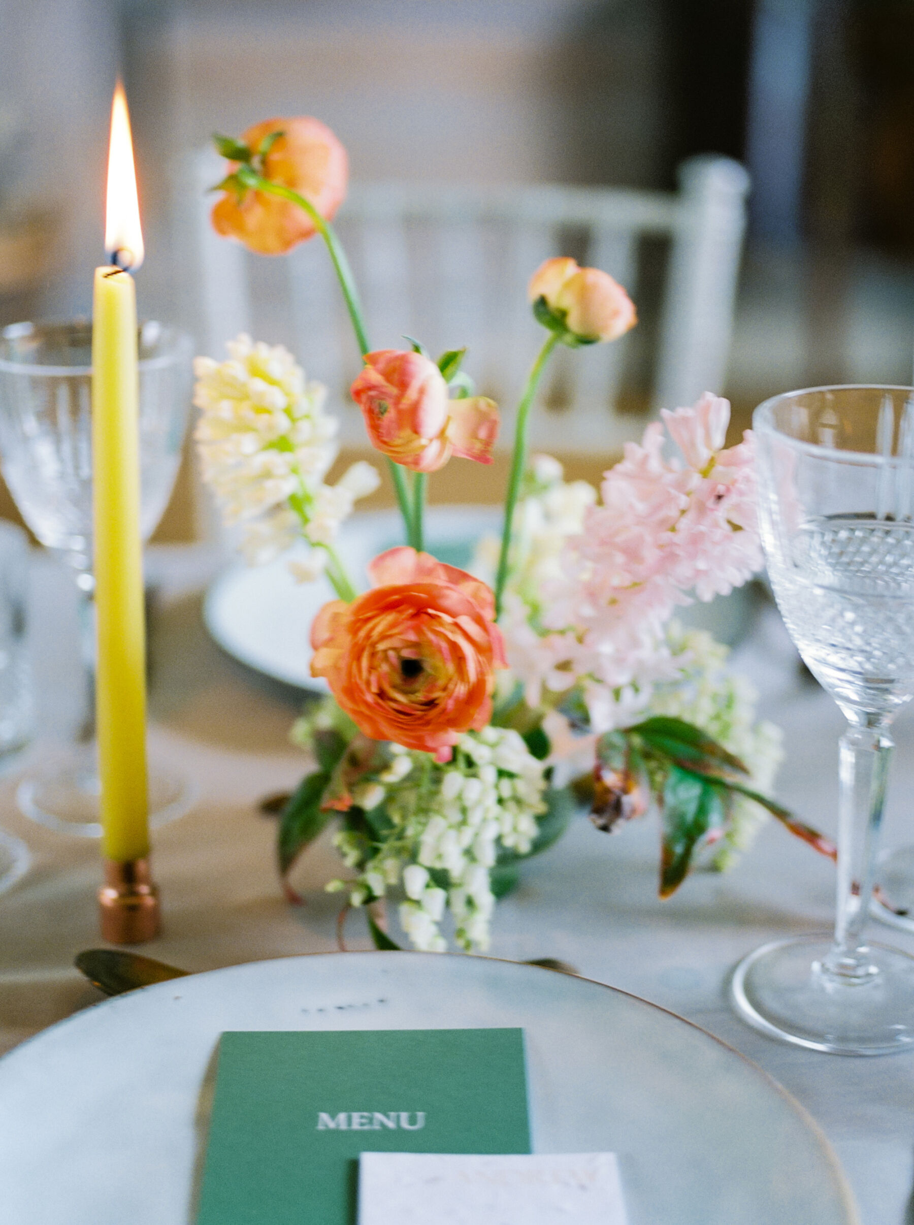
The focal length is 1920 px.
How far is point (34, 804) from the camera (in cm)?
82.5
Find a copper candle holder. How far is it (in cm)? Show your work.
Position in the image: (129, 903)
Opposite edges: (126, 861), (130, 943)
Span in the image = sqrt((130 - 126)^2 + (943 - 861)^2) = 82 px
Physical span: about 3.0 cm
Distance = focal length * physical span / span in the image = 1920 * 3.0 / 82 = 70.2 cm
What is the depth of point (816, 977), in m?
0.693
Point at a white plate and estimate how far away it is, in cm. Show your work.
Position in the image: (292, 607)
Opposite edges: (218, 641), (497, 509)
Span in the image = sqrt((497 - 218)^2 + (641 - 509)^2) = 309 px
Physical span: about 16.5 cm
Distance = focal length * physical span / span in the image = 1920 * 16.5 / 309 = 102.5 cm
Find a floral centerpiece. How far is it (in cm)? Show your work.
Position in the image: (501, 632)
Opposite edges: (250, 130), (660, 890)
Span in the image = sqrt((660 - 250)^2 + (890 - 130)^2) = 864 px
Physical span: about 31.0 cm
Distance = focal length * physical span / span in the image = 1920 * 31.0 / 864 = 68.9 cm
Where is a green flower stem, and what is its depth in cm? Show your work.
Position in the image: (348, 299)
Opposite edges: (253, 170), (411, 534)
Span in the image = sqrt((411 - 253)^2 + (534 - 170)^2) = 397 px
Physical span: about 14.3 cm
Distance = focal length * physical span / span in the image = 1920 * 14.3 / 397 = 69.2 cm
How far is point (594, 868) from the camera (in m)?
0.777
